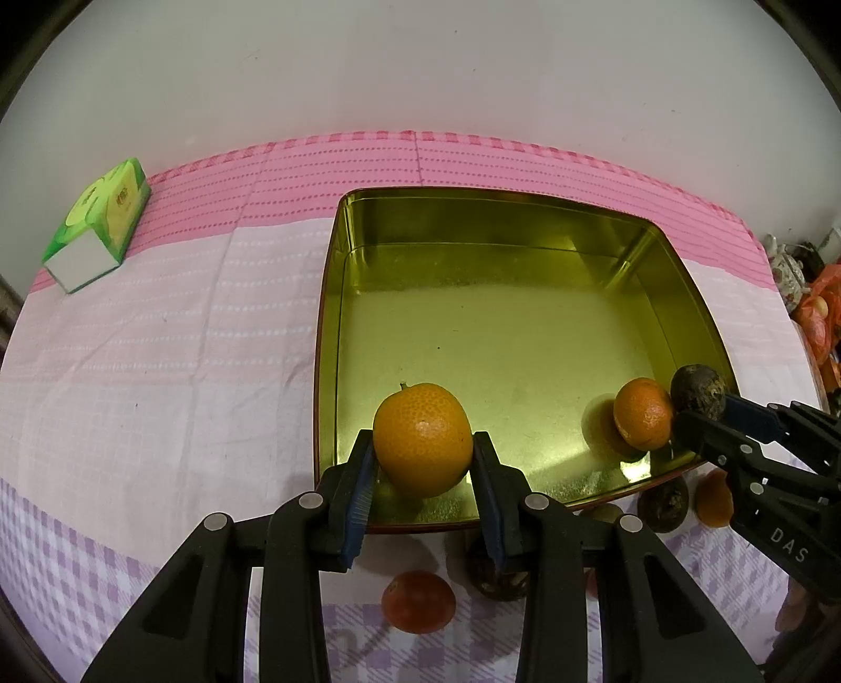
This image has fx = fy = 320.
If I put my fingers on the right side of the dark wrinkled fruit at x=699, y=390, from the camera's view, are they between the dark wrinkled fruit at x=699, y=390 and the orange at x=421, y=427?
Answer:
no
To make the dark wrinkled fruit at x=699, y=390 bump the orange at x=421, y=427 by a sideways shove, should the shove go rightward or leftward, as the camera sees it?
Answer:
leftward
